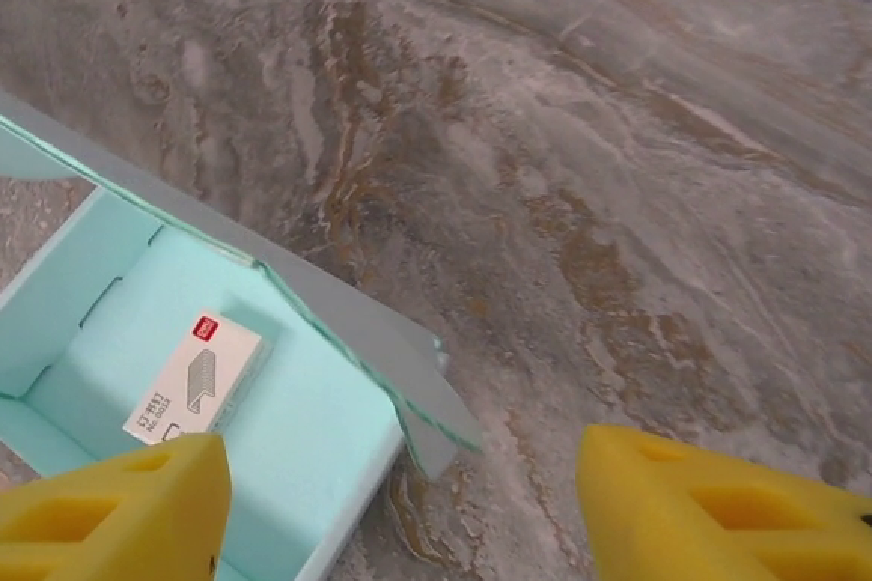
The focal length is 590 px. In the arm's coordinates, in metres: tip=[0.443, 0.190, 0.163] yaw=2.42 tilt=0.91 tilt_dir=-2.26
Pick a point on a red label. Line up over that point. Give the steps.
Red label: at (205, 327)
Going straight down, the gripper lands at: (419, 497)
Error right in the picture ≈ -0.083 m
Error up in the picture ≈ 0.063 m
Picture right, in the arm's axes = (cos(yaw), sin(yaw)) = (cos(2.42), sin(2.42)) = (-0.751, 0.661)
Picture up, in the arm's axes = (-sin(yaw), cos(yaw)) = (-0.661, -0.751)
Move = error right × picture right + error up × picture up = -0.083 × (-0.751, 0.661) + 0.063 × (-0.661, -0.751) = (0.021, -0.102) m
New position = tip + move = (0.443, 0.190) + (0.021, -0.102) = (0.464, 0.088) m
Length of the move = √(0.021² + (-0.102)²) = 0.104 m
Lined up already (within 0.02 m)? 0.104 ≥ 0.02, so no
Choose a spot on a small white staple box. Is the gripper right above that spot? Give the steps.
Small white staple box: at (211, 368)
Going straight down, the gripper lands at: (419, 497)
Error right in the picture ≈ -0.078 m
Error up in the picture ≈ 0.046 m
Picture right, in the arm's axes = (cos(yaw), sin(yaw)) = (cos(2.42), sin(2.42)) = (-0.751, 0.661)
Picture up, in the arm's axes = (-sin(yaw), cos(yaw)) = (-0.661, -0.751)
Move = error right × picture right + error up × picture up = -0.078 × (-0.751, 0.661) + 0.046 × (-0.661, -0.751) = (0.028, -0.086) m
New position = tip + move = (0.443, 0.190) + (0.028, -0.086) = (0.471, 0.104) m
Length of the move = √(0.028² + (-0.086)²) = 0.090 m
Lined up (within 0.02 m)? 0.090 ≥ 0.02, so no
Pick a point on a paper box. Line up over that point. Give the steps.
Paper box: at (57, 361)
Going straight down, the gripper lands at: (419, 497)
Error right in the picture ≈ -0.152 m
Error up in the picture ≈ 0.054 m
Picture right, in the arm's axes = (cos(yaw), sin(yaw)) = (cos(2.42), sin(2.42)) = (-0.751, 0.661)
Picture up, in the arm's axes = (-sin(yaw), cos(yaw)) = (-0.661, -0.751)
Move = error right × picture right + error up × picture up = -0.152 × (-0.751, 0.661) + 0.054 × (-0.661, -0.751) = (0.078, -0.141) m
New position = tip + move = (0.443, 0.190) + (0.078, -0.141) = (0.521, 0.049) m
Length of the move = √(0.078² + (-0.141)²) = 0.161 m
Lined up already (within 0.02 m)? 0.161 ≥ 0.02, so no
